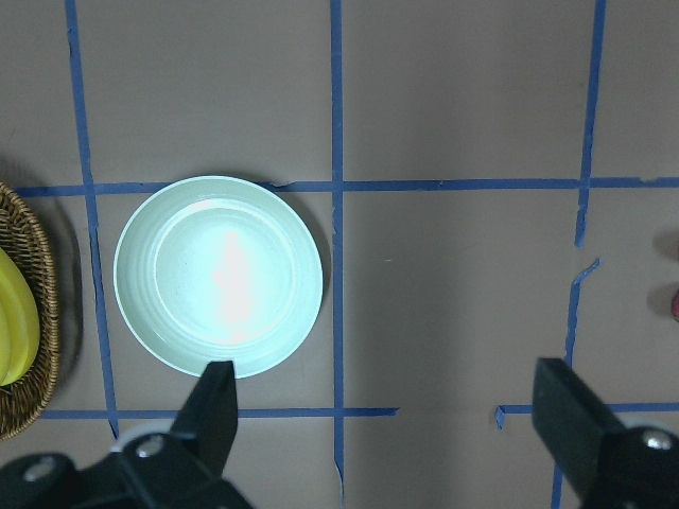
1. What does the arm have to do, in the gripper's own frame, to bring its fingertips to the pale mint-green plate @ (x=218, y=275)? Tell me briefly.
Shift 14.4 centimetres left, 4.9 centimetres down and 31.5 centimetres forward.
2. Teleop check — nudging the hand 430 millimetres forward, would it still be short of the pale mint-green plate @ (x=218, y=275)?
No
